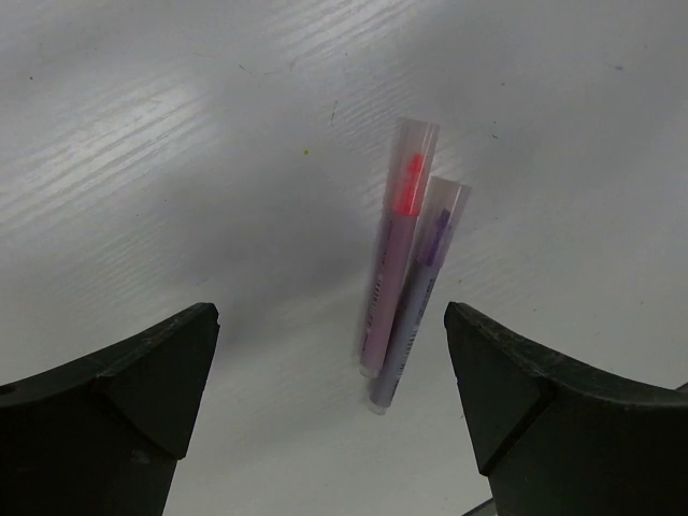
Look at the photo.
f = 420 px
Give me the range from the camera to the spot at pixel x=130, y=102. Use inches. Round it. ~6 inches
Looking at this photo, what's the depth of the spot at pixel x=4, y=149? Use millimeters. ~147 millimeters
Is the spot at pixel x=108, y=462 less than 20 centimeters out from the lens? Yes
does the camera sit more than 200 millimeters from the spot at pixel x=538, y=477 No
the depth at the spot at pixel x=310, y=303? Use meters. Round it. ~0.19 meters
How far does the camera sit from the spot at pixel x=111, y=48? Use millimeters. ~144 millimeters
